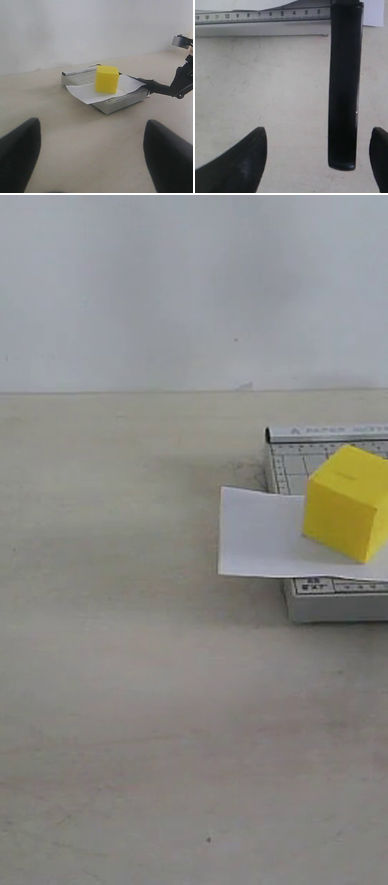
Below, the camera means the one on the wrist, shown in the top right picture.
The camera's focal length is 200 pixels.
- Side offset from my fingertips to the paper at (373, 12) (inches)?
= right 2.0
- Up or down in my own frame, to aim at the paper at (373, 12)?
= up
- Would a 1 in advance of the TCP along its approach vector fall short of the paper at (373, 12)?
= yes
